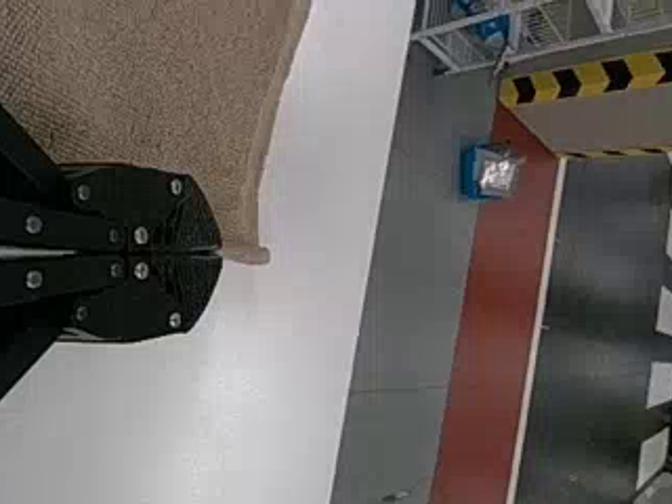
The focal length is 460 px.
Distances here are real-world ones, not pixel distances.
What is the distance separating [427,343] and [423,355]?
52mm

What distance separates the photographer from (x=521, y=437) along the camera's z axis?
99.66 inches

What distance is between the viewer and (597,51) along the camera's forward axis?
166.1 cm

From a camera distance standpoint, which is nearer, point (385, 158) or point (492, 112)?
point (385, 158)

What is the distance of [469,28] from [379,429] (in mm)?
1383

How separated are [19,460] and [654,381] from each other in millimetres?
6711

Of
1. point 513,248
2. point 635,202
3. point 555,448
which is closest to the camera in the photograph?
point 513,248

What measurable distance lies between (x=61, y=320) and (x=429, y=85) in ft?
5.58

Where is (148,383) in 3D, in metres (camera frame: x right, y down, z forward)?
(-0.089, 0.063, 0.226)

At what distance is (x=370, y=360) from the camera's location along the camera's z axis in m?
1.55

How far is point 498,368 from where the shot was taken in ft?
7.35

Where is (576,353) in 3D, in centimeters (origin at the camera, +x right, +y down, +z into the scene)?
(171.6, 72.9, 311.2)

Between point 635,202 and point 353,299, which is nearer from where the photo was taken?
point 353,299

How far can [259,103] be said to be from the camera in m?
0.25

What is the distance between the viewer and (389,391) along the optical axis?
1.64 metres

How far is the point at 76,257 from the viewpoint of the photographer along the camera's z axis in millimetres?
144

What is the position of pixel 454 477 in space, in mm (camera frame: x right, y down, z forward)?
(537, 1020, 2014)

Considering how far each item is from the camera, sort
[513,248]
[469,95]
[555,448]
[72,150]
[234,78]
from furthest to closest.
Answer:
1. [555,448]
2. [513,248]
3. [469,95]
4. [234,78]
5. [72,150]

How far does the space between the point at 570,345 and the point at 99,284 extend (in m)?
3.37

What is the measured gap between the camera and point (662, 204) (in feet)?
16.05

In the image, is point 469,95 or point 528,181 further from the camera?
point 528,181

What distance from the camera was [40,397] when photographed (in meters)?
0.20

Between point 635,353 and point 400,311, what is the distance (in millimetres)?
4125
